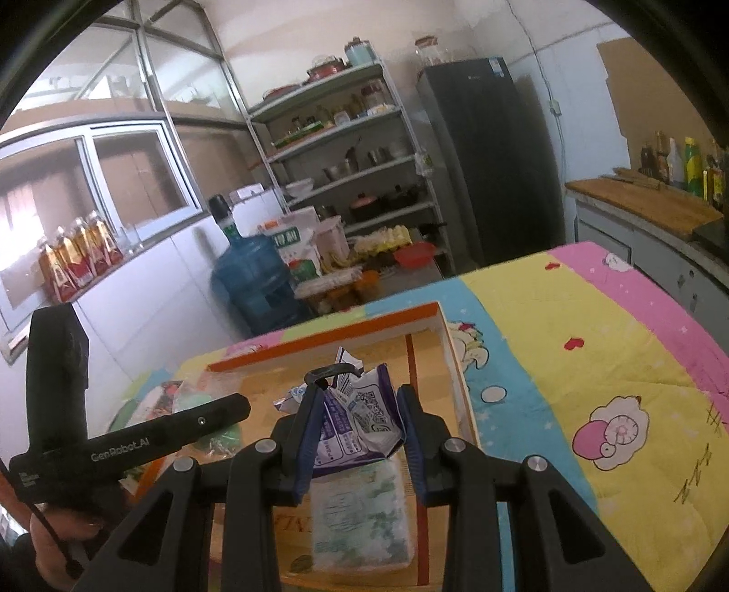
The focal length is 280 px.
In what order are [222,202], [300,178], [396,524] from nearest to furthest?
[396,524], [222,202], [300,178]

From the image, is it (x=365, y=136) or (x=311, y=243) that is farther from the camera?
(x=365, y=136)

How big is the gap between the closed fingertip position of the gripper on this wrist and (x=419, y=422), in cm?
4.2

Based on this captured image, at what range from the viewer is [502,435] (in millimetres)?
156

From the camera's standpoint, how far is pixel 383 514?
120 millimetres

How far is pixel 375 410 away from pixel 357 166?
80.25 inches

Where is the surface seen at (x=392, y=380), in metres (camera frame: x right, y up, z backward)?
(0.028, -0.054, -0.238)

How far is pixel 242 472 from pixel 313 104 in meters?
2.355

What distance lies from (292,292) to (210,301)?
1.062ft

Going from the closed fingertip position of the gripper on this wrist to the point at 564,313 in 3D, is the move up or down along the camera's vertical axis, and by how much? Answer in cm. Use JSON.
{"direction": "up", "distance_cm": 4.1}

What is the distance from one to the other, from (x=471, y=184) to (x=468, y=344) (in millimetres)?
1626

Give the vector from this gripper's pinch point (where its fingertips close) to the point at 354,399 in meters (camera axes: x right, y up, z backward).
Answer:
(-0.004, 0.000, 0.006)

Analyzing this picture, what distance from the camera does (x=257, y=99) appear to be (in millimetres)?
1642

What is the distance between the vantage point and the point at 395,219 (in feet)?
6.328

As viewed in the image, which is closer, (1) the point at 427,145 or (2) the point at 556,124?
(2) the point at 556,124

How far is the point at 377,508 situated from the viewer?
12.3cm

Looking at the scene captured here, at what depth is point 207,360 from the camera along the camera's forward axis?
0.438 meters

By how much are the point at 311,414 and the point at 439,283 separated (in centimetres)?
29.4

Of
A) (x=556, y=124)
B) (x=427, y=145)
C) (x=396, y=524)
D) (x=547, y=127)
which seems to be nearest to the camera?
(x=396, y=524)

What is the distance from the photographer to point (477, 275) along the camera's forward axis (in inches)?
13.22

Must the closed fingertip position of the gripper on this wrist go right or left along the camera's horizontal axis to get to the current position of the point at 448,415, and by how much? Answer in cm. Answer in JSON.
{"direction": "right", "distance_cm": 6.1}

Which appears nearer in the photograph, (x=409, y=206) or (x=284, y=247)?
(x=284, y=247)

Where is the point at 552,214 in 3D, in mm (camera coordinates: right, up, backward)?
(1369, 742, -1555)

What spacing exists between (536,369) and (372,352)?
15.7 centimetres

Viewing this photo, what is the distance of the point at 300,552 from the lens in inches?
5.14

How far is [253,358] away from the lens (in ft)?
1.041

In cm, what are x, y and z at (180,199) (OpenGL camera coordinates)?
(-83.2, 54.7, -100.4)
